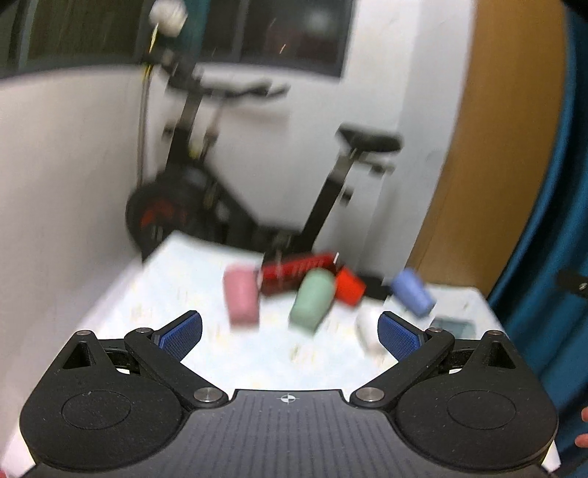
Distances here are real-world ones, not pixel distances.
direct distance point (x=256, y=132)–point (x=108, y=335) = 39.0 inches
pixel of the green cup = (x=311, y=302)
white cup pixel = (x=368, y=329)
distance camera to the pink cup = 18.6 inches
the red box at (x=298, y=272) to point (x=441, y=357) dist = 19.2 inches
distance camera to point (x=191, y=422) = 1.9 inches
